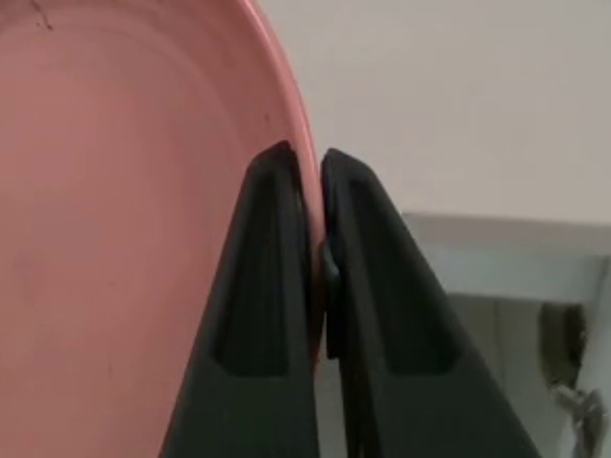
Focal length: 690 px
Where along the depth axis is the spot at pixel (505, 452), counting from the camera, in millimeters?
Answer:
71 mm
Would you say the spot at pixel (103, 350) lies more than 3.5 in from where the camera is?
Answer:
Yes
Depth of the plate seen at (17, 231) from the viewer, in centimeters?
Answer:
15.8 cm
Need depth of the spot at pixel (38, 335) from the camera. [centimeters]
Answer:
15.4 cm
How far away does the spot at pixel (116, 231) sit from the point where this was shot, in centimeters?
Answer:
14.8 cm
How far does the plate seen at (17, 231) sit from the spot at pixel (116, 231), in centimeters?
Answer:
2.8 cm
